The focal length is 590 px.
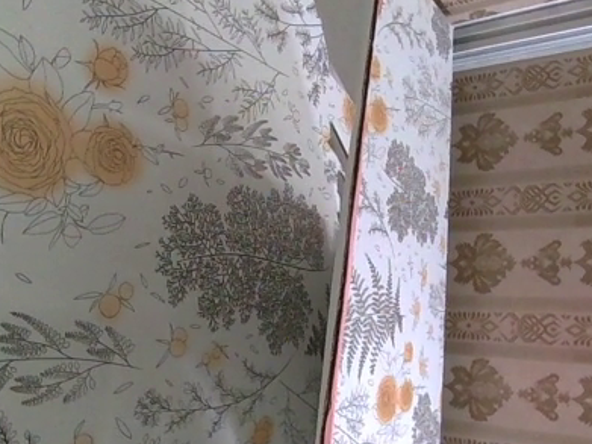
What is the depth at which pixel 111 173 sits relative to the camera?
0.269 meters

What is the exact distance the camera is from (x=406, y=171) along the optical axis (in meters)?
0.545

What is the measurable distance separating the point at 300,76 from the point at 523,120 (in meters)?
0.366

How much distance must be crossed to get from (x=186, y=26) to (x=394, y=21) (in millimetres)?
273

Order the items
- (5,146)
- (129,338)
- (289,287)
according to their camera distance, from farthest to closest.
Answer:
(289,287) > (129,338) > (5,146)

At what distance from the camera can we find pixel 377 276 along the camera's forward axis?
19.23 inches

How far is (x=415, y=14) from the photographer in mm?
580

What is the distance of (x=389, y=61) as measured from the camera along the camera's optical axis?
0.525 meters

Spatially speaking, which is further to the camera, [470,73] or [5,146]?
[470,73]

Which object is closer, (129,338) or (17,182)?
(17,182)

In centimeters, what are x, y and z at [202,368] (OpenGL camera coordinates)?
(-5.0, -7.8, -30.9)

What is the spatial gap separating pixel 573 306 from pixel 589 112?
207 mm

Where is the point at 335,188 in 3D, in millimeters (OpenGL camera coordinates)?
(29, 24, -436)

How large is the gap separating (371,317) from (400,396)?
0.095 meters

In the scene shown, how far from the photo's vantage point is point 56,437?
0.776ft

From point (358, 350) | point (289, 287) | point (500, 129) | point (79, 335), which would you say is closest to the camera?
point (79, 335)

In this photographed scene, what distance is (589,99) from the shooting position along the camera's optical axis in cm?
63.2

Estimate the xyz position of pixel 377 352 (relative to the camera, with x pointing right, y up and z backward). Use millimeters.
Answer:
(68, -108, -483)

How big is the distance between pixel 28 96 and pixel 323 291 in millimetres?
239

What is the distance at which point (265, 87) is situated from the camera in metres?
0.369

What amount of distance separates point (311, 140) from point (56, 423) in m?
0.247

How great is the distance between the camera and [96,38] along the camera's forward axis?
267 mm

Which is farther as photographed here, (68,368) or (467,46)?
(467,46)
